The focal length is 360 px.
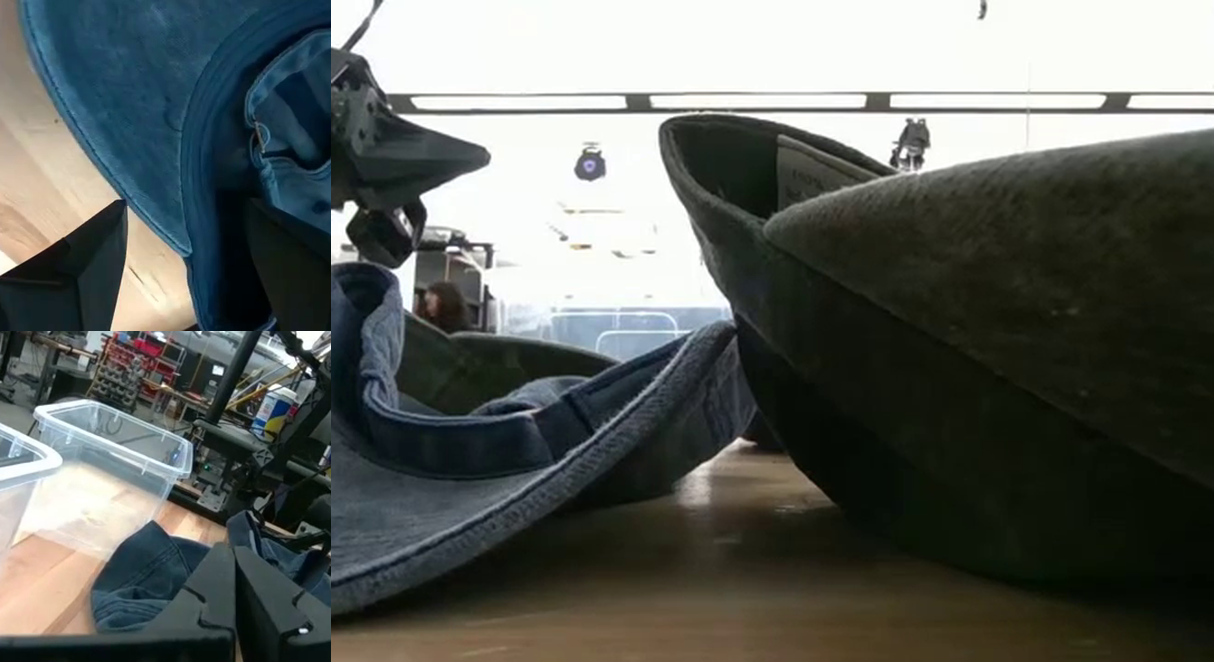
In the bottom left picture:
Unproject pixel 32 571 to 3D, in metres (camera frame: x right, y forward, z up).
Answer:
(-0.142, 0.409, -0.082)

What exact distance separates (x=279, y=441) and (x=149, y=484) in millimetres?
357

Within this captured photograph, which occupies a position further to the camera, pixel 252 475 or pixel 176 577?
pixel 252 475

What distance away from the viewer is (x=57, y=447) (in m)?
0.45

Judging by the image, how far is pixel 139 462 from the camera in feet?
1.46

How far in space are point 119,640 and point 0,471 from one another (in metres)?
0.25

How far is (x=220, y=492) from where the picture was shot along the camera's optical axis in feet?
2.78

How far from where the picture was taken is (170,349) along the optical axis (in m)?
4.09

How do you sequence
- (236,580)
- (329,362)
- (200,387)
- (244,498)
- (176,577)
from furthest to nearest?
1. (200,387)
2. (244,498)
3. (329,362)
4. (176,577)
5. (236,580)

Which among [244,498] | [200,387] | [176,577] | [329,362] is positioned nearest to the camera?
[176,577]

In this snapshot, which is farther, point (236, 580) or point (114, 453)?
point (114, 453)

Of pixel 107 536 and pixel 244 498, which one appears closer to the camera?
pixel 107 536

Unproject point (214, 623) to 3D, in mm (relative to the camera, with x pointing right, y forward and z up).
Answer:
(8, 62, -22)

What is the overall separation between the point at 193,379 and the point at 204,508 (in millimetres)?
3572

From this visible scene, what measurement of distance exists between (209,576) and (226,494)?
0.78 m

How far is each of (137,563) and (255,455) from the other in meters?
0.42

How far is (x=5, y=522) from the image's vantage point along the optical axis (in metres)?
0.29

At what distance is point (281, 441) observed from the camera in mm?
696

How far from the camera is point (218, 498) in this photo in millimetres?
818

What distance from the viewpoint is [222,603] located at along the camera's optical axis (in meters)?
0.07

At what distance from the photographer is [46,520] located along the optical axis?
47.2 centimetres

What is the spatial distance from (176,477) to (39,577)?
0.19 meters

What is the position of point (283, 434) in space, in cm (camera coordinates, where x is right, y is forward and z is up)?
(23.2, 69.2, 12.2)
